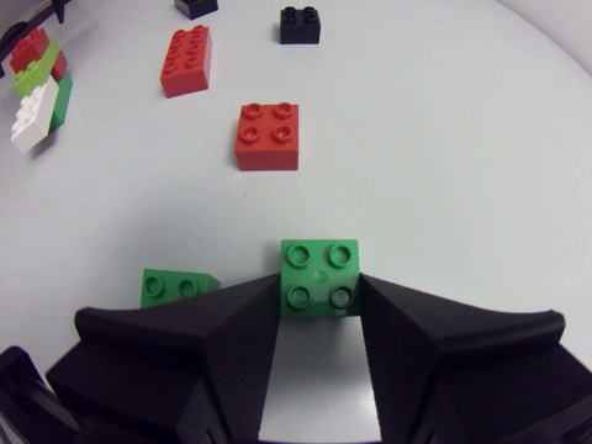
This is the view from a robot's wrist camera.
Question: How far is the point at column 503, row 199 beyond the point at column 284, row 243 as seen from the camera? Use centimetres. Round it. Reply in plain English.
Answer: In this image, the point at column 503, row 199 is behind the point at column 284, row 243 by roughly 3 centimeters.

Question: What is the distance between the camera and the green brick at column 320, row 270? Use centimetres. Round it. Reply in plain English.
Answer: The distance from the camera to the green brick at column 320, row 270 is 11 centimeters.

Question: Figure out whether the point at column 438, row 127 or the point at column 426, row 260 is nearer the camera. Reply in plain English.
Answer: Between the point at column 426, row 260 and the point at column 438, row 127, the one more in the foreground is the point at column 426, row 260.

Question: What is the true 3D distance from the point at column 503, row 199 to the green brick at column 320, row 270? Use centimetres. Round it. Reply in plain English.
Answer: A straight line from the point at column 503, row 199 to the green brick at column 320, row 270 would be 13 centimeters long.

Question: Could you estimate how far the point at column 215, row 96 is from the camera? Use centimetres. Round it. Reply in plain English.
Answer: From the lens, the point at column 215, row 96 is about 17 centimeters away.

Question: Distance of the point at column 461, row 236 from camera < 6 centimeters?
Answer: No

